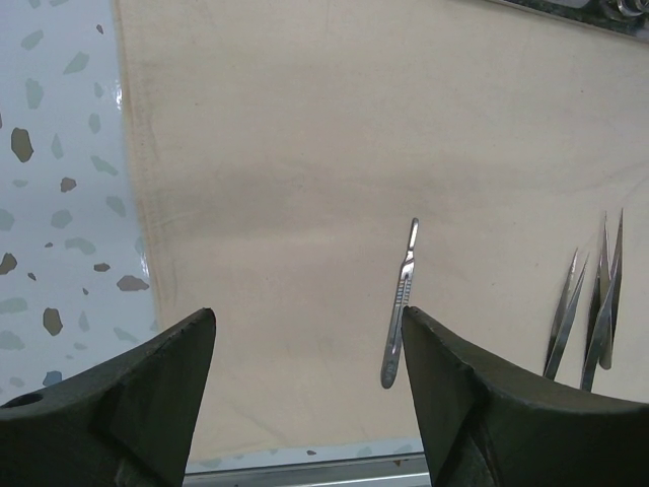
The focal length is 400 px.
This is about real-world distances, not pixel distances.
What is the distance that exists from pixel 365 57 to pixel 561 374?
29.8 centimetres

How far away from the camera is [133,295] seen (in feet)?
0.895

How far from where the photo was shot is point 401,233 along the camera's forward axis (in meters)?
0.284

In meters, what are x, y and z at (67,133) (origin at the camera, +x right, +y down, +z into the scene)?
(-0.164, -0.071, 0.244)

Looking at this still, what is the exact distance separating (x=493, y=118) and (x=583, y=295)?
0.534 feet

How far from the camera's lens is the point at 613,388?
1.116ft

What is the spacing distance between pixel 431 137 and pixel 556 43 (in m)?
0.105

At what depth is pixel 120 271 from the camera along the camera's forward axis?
0.268m

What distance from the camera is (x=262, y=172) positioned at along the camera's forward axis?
0.263 m

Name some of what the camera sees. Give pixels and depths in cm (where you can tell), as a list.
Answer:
- tweezers (593, 330): 32.2 cm
- scalpel handle (401, 305)

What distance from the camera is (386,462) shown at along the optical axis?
0.336 metres

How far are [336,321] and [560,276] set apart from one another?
0.179 m

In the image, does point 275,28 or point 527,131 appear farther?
point 527,131

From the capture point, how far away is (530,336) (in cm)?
31.8

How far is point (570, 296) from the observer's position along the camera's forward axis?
12.33 inches

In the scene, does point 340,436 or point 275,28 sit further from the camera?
point 340,436

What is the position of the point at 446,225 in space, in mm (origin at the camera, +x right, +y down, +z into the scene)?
(84, -15, 286)

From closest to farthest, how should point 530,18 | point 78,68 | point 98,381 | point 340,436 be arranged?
point 98,381, point 78,68, point 530,18, point 340,436
